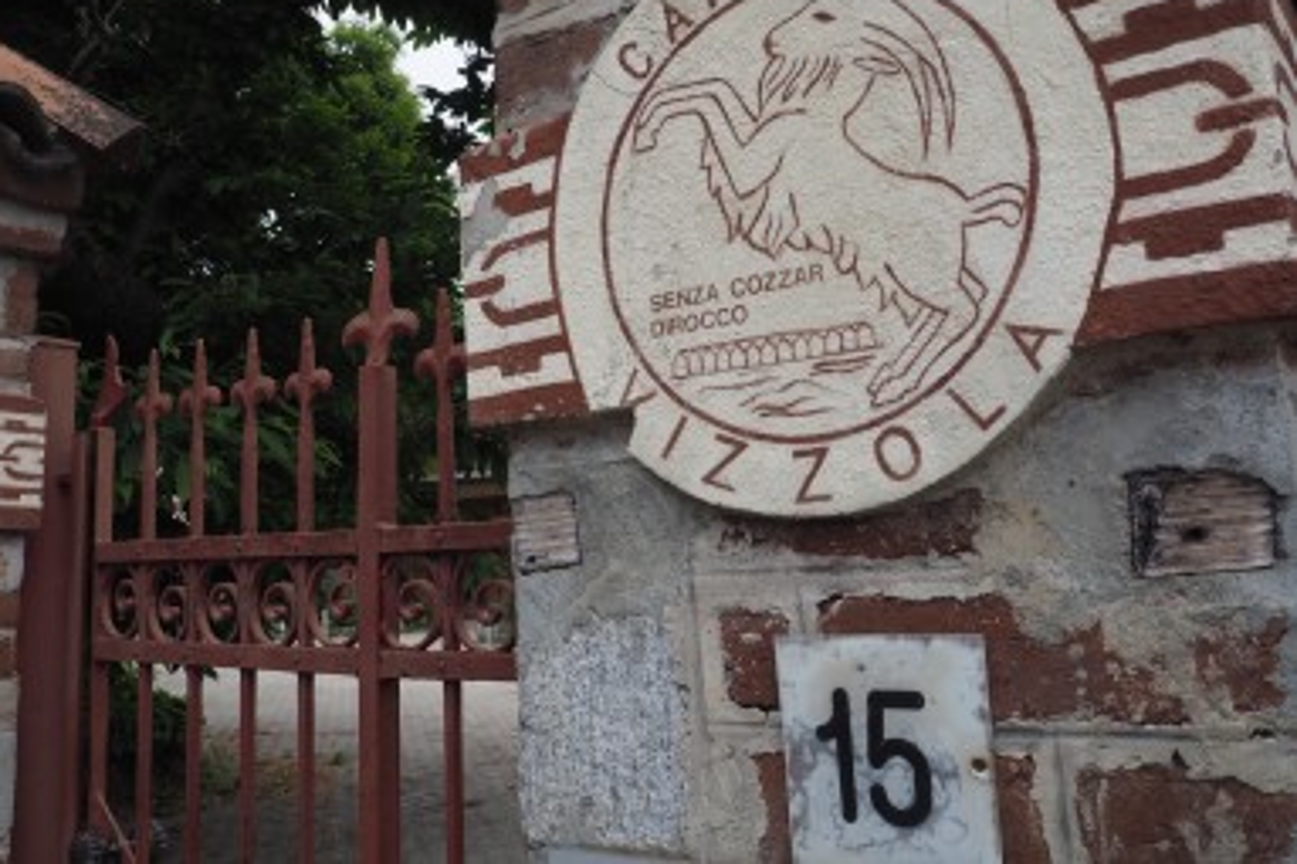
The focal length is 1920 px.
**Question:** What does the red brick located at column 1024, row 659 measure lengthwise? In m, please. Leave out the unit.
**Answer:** 0.25

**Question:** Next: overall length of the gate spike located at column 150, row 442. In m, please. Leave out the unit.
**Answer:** 0.21

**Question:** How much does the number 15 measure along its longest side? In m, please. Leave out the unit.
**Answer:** 0.11

